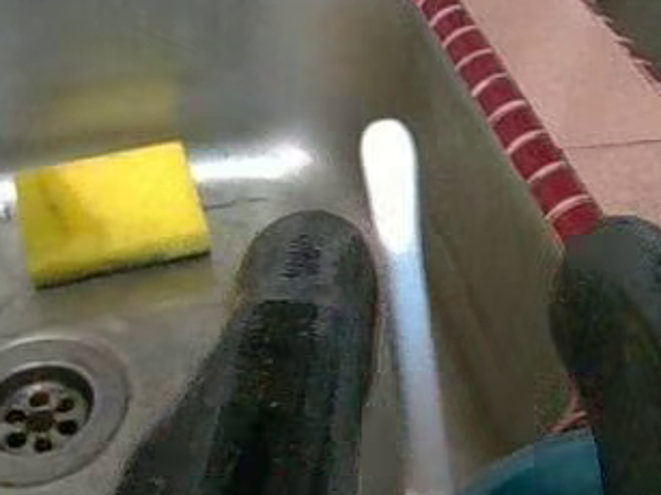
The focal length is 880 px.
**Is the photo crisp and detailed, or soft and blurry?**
The photo is soft and blurry, with little fine detail.

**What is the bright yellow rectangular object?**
A sponge

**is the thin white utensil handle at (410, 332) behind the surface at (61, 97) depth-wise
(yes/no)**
no

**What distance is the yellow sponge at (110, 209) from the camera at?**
47.5 cm

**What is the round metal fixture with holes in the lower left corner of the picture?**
A sink drain

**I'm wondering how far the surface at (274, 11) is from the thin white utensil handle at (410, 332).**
37.6 cm

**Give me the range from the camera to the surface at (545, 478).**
12.2 cm

